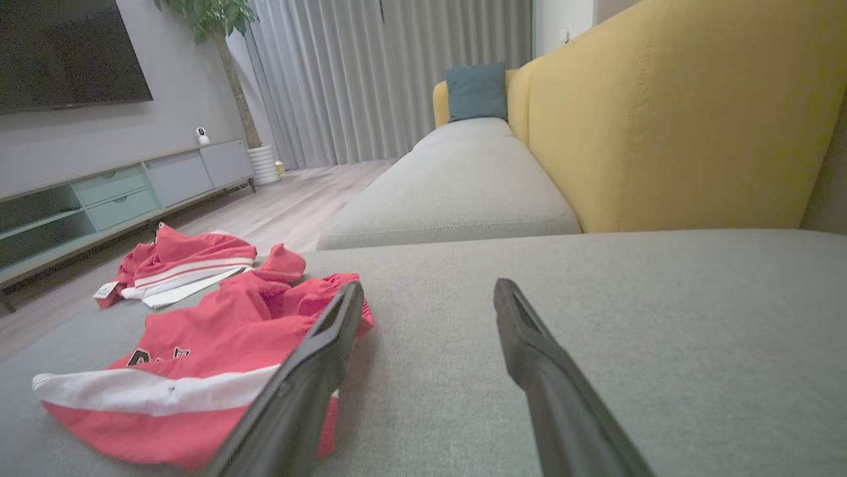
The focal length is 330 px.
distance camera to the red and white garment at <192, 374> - 9 inches
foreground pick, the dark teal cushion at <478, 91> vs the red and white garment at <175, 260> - the red and white garment
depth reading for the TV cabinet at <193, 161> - 95 inches
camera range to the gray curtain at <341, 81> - 138 inches
